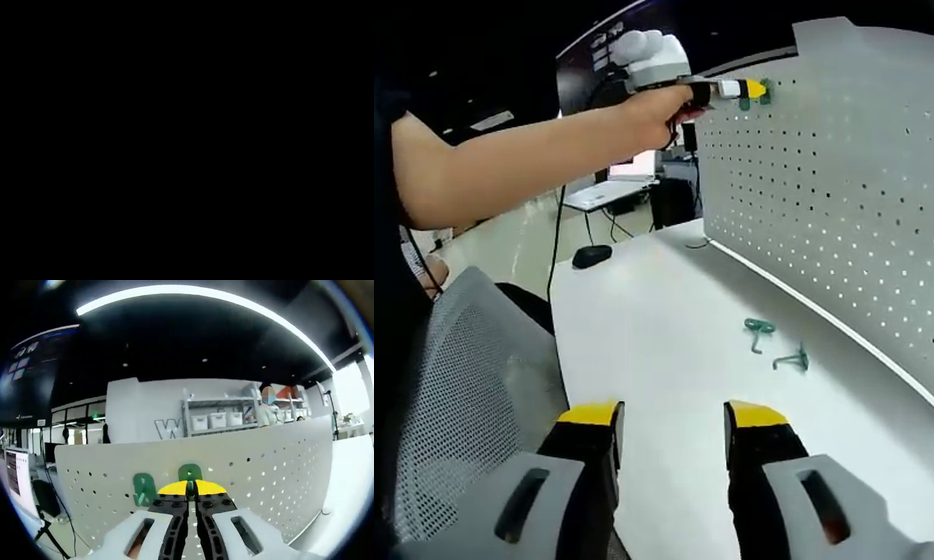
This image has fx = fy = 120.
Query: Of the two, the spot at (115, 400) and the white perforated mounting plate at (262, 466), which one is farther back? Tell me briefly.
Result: The spot at (115, 400) is more distant.
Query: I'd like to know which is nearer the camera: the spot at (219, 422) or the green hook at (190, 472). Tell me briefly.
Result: The green hook at (190, 472) is in front.
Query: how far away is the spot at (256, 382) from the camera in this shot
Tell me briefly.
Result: The spot at (256, 382) sits about 2.74m away.
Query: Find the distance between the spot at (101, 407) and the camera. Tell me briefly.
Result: Around 3.01m.
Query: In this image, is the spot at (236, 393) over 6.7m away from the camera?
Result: no
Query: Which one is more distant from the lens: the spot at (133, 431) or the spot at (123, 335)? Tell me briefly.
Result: Farther: the spot at (133, 431)
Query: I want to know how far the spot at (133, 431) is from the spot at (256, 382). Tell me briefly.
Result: About 3.13m, straight-line.
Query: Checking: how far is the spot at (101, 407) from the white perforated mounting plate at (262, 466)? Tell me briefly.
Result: I get 3.96m.
